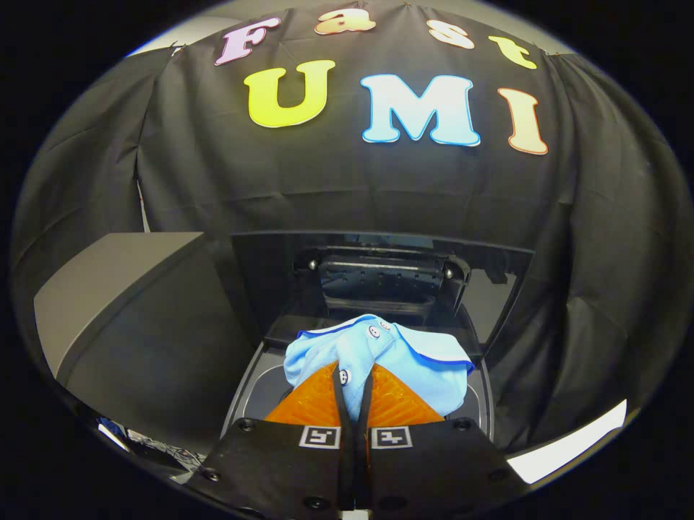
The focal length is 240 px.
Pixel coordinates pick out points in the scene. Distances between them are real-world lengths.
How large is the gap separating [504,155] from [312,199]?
63.5 cm

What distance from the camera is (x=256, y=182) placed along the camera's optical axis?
720mm

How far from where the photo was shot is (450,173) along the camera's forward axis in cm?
60.9

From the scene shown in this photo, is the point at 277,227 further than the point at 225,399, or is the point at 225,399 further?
the point at 277,227

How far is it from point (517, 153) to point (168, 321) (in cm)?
92.5

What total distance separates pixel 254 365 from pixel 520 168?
89.7 centimetres

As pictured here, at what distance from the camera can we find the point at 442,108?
51.3cm

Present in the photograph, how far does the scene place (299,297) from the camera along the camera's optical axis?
0.978 feet

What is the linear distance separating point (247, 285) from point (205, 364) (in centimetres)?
15.2

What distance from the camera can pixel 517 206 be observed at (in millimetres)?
604

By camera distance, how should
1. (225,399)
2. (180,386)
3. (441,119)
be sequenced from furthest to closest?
(441,119)
(225,399)
(180,386)

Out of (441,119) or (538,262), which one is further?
(538,262)

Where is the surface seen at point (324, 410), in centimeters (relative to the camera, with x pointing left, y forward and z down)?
(1.1, 8.1, 7.3)

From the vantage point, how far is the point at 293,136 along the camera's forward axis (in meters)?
0.643

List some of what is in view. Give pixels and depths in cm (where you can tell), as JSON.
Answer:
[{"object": "grey box-like cabinet", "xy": [121, 289]}, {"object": "dark washing machine", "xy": [251, 393], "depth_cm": 28.8}, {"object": "light blue garment", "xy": [395, 358]}]

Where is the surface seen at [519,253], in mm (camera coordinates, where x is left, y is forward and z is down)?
(-190, 212, -11)

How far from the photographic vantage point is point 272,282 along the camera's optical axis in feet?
0.963

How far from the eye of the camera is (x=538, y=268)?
0.688 m
